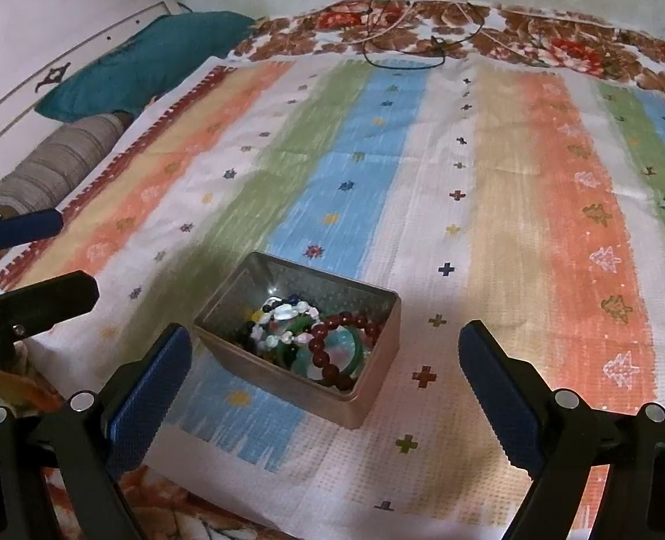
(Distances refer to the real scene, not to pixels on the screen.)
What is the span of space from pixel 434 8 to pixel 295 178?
75.3 cm

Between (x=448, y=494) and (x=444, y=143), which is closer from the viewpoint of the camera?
(x=448, y=494)

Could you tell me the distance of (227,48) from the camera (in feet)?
2.907

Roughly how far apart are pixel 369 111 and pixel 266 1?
794 mm

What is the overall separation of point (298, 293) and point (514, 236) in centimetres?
23.7

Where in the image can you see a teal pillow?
(142,60)

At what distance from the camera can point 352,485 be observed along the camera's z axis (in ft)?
0.720

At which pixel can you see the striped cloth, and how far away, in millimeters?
(504, 204), 376 millimeters

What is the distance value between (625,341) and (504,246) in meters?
0.167

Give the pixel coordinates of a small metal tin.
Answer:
[378, 376]

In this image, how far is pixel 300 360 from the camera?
30.4cm

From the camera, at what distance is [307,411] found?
270mm

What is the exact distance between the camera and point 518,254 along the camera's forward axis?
33.4 centimetres

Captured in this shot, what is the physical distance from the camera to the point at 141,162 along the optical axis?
0.591 meters

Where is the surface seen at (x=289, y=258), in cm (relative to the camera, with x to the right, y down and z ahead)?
(-4.7, -1.3, 38.4)

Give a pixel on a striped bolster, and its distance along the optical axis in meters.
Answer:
(56, 169), 0.563 meters

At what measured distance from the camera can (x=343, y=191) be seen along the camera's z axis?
0.441m

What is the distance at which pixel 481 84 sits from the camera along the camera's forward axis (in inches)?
22.27

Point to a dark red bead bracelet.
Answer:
(341, 347)

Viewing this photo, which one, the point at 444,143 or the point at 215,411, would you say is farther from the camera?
the point at 444,143

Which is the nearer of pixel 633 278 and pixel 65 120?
pixel 633 278

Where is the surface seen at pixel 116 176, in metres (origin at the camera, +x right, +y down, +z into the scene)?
(-0.423, -0.173, 0.580)
